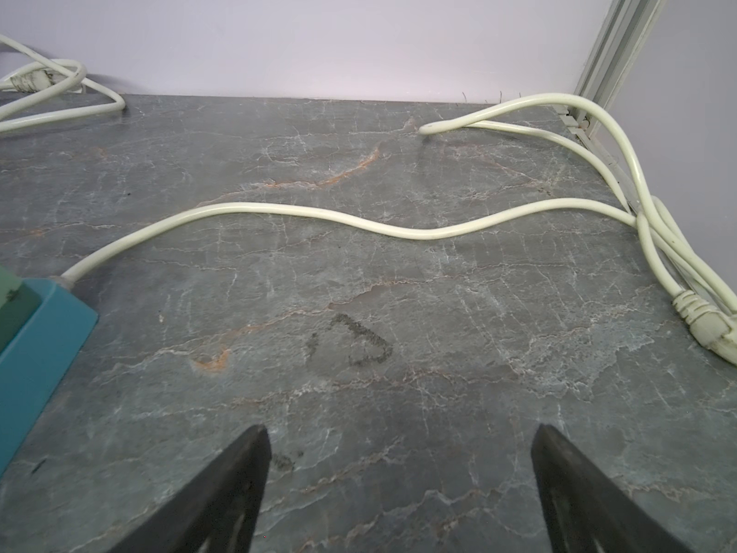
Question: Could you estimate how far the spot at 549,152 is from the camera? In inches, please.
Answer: 11.8

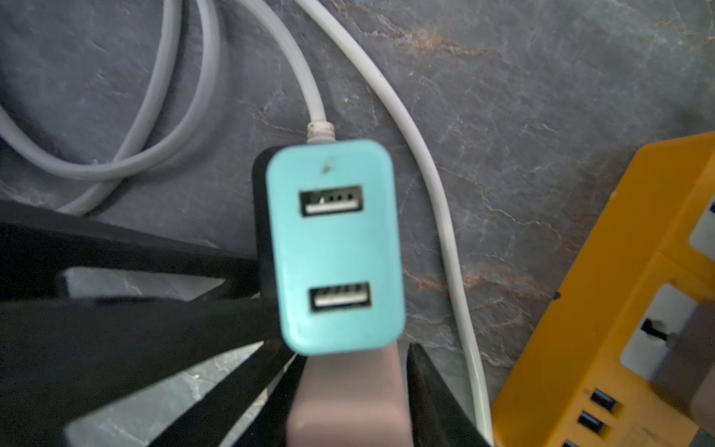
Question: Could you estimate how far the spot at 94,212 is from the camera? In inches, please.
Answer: 4.9

